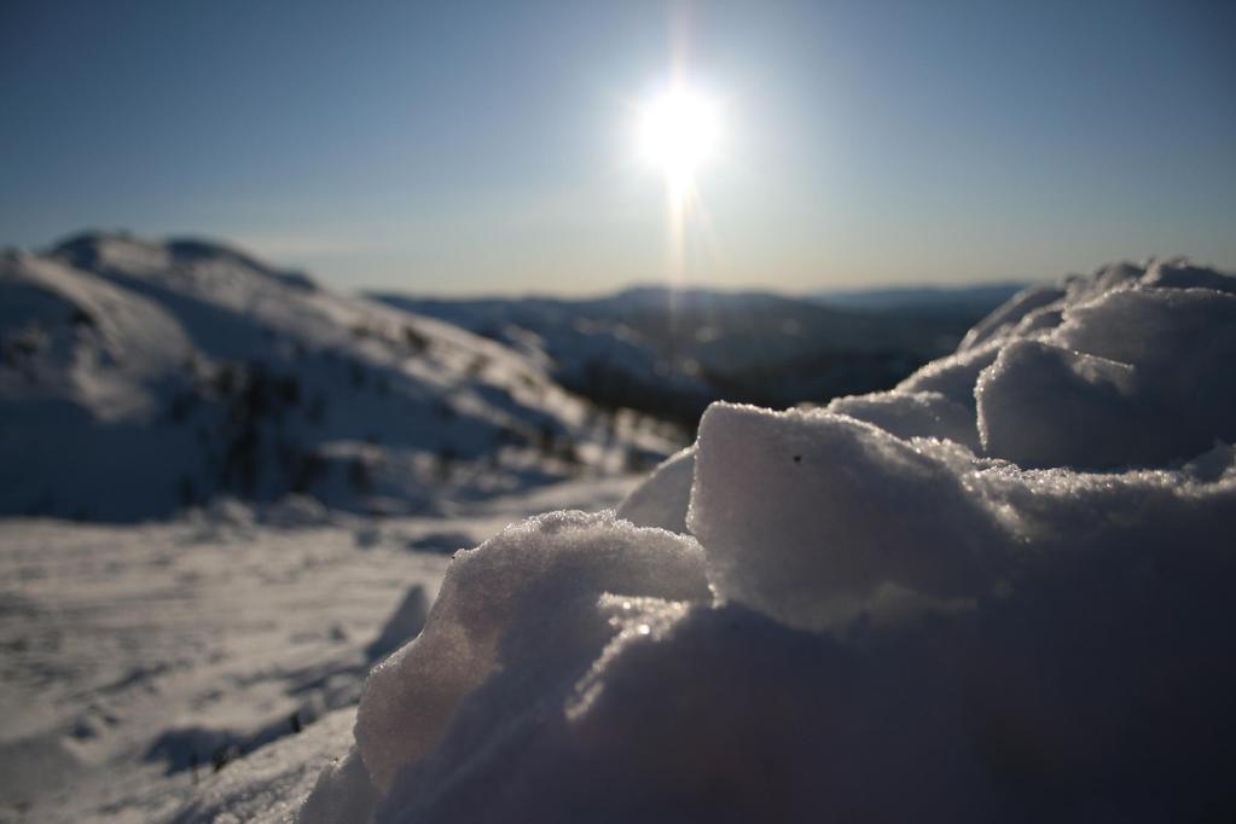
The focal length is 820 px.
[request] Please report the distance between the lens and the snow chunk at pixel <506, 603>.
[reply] Depth: 455mm.
